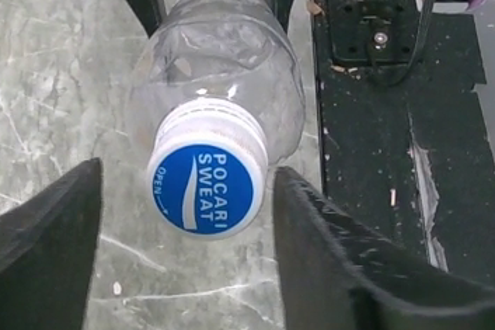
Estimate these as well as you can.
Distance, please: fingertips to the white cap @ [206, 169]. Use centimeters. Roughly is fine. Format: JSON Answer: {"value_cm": 2}
